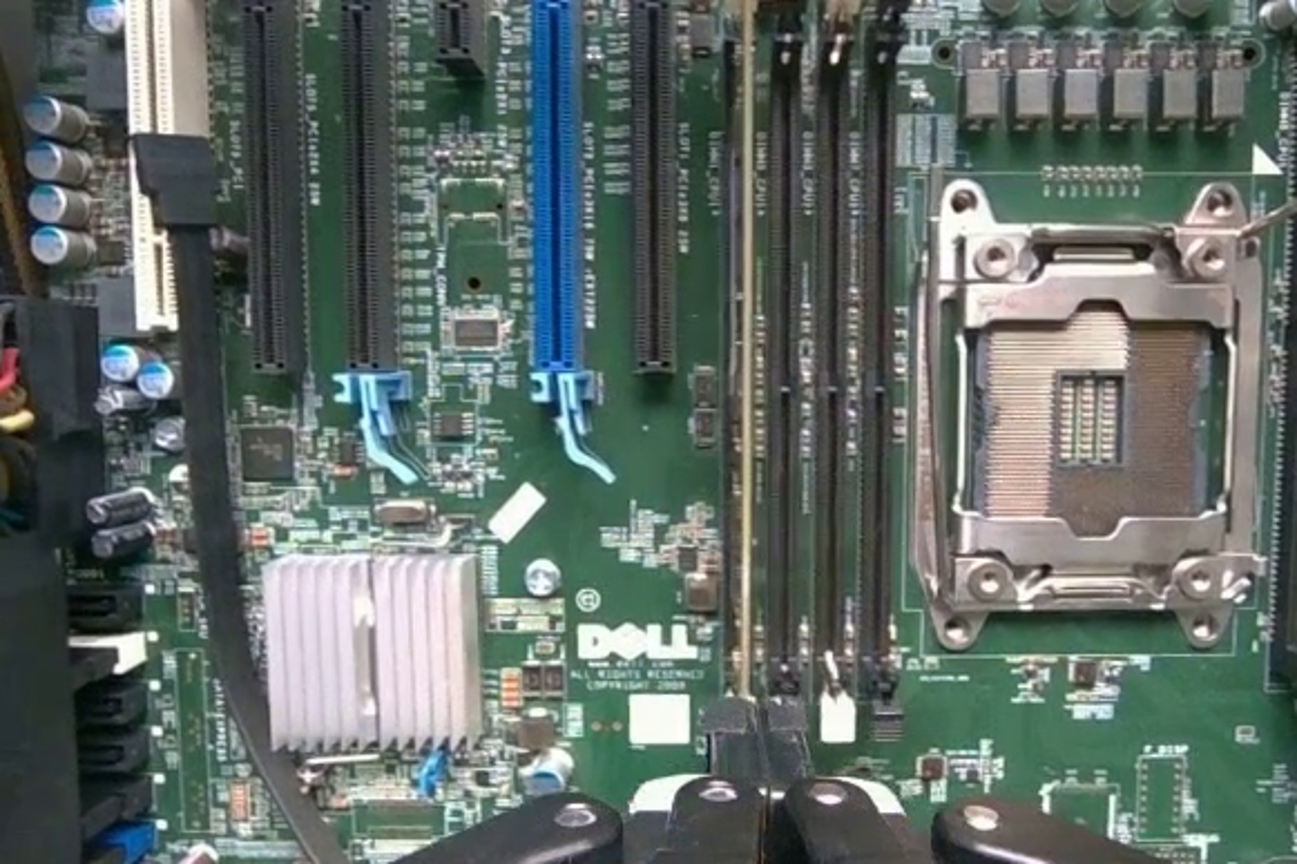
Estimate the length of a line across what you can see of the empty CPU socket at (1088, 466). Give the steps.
Real size ≈ 8.3 cm
Opposite edges: (1088, 224), (1088, 610)
Size in the image = 610 − 224 = 386 px
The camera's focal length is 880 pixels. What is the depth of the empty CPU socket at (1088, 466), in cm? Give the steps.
Distance from the camera = focal length × real size / size in the image = 880 × 8.3 / 386 = 18.9 cm
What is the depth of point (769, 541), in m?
0.193
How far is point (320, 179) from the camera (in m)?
0.191
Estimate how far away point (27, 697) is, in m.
0.164
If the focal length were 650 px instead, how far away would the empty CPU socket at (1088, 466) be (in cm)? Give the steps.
Distance from the camera = focal length × real size / size in the image = 650 × 8.3 / 386 = 14.0 cm
